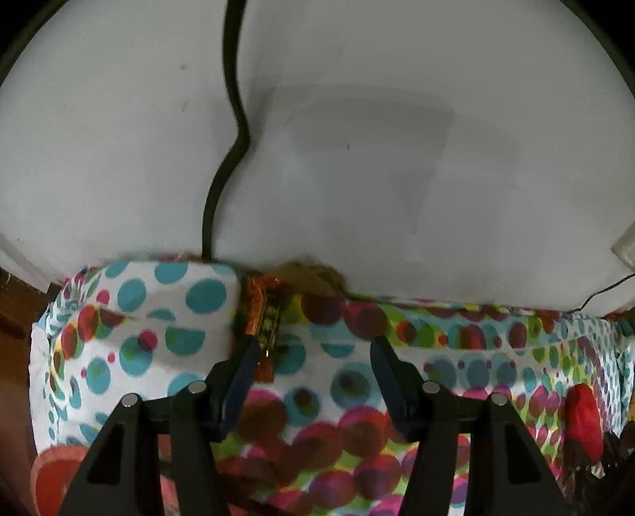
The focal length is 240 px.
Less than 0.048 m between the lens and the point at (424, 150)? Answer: No
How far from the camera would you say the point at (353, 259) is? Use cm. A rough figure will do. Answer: Around 14 cm
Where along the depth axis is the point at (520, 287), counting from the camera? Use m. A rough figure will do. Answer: Around 0.14 m
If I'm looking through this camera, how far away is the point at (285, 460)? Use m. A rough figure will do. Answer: Around 0.11 m
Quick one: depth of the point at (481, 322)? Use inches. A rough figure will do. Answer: Around 6 in
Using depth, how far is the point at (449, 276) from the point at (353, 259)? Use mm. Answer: Around 64 mm
